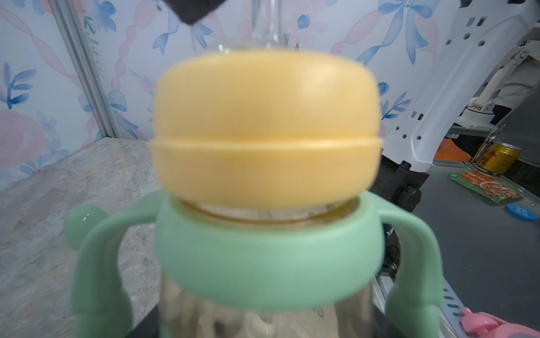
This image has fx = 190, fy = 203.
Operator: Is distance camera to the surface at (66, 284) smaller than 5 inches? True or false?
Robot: False.
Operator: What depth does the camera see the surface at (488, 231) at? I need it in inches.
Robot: 16.1
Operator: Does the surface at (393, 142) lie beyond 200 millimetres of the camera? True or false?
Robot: True.
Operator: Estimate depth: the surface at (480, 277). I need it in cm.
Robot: 32.1
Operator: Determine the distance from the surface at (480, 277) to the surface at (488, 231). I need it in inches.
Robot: 6.1
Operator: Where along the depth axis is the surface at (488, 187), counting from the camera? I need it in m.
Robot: 0.539
